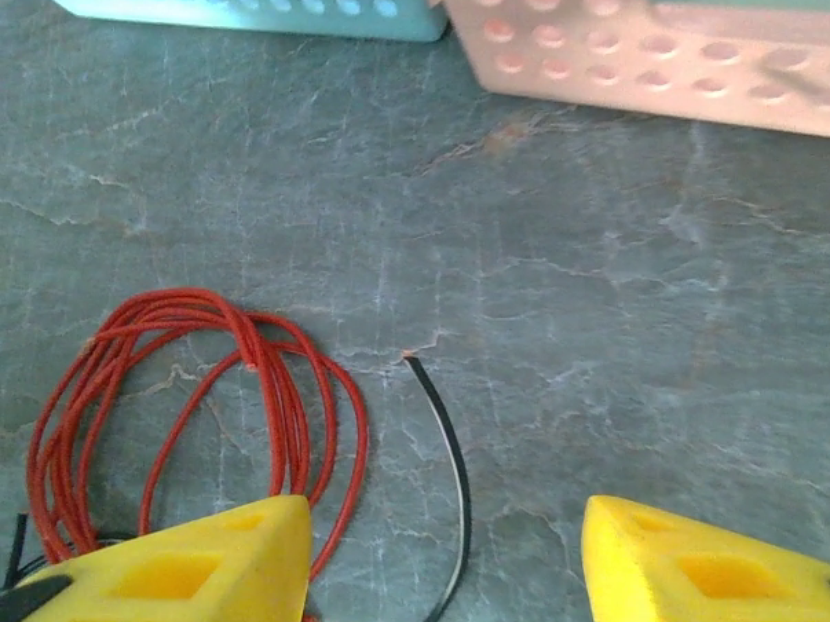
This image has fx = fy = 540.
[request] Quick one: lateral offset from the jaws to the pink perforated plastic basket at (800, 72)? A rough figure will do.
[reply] 9 centimetres right.
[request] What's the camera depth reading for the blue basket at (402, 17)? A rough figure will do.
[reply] 19 centimetres.
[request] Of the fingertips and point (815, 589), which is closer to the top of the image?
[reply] The fingertips.
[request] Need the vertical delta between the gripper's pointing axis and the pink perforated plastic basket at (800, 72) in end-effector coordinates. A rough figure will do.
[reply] 7 centimetres up.
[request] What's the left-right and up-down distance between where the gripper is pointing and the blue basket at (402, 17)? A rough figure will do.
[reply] 2 centimetres left, then 9 centimetres up.
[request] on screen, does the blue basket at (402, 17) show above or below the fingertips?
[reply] Above.
